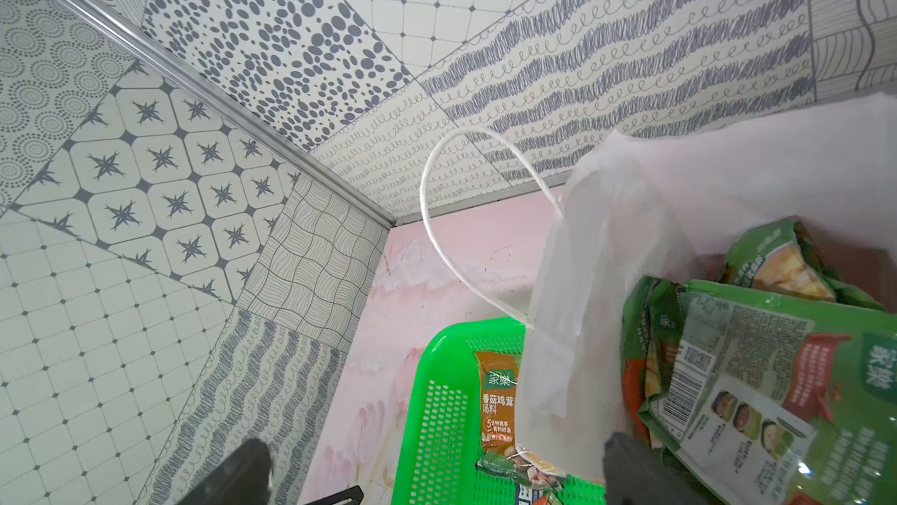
Should the hand be moved left or right to match up with the packet at <798, 413>? Answer: Right.
Tell me the end-effector-frame translation to the bag at <844, 165>. Answer: 21.0 centimetres right / 4.3 centimetres up / 12.0 centimetres forward.
How far away from the viewer does the packet at <798, 413> sit? Answer: 19.4 centimetres.
